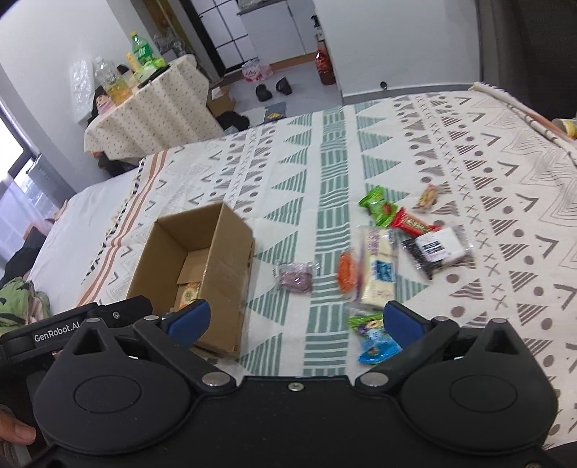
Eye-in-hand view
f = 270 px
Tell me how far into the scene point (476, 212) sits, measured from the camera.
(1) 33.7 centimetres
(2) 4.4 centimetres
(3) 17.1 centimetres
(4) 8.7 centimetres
1

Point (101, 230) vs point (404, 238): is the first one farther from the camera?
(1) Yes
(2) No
1

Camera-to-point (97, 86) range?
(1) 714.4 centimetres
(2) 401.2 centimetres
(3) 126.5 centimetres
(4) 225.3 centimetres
3

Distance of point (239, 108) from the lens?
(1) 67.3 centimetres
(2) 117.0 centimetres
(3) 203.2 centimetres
3

